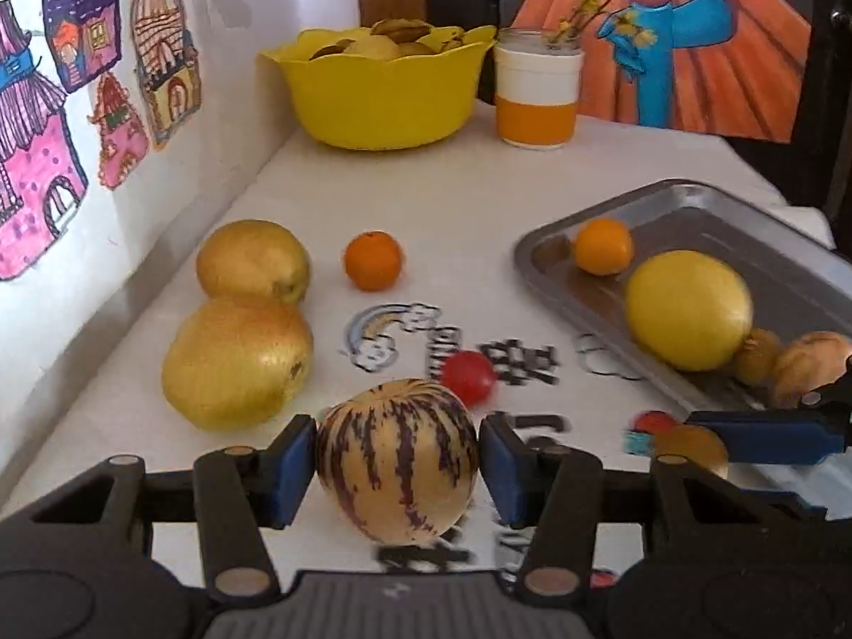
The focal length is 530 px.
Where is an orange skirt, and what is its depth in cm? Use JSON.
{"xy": [738, 85], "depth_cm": 72.5}
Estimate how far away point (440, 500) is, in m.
0.134
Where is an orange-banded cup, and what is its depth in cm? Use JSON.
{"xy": [536, 75], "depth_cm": 42.0}
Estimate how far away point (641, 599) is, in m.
0.050
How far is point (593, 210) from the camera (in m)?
0.325
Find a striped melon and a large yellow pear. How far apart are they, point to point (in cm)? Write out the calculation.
Striped melon: at (398, 458), depth: about 13.3 cm
Large yellow pear: at (236, 361), depth: about 18.8 cm
Offset in the image plane: about 6.2 cm
Depth offset = 18.8 - 13.3 = 5.5 cm
Distance = sqrt(offset in the image plane^2 + depth offset^2) = sqrt(6.2^2 + 5.5^2) = 8.3 cm
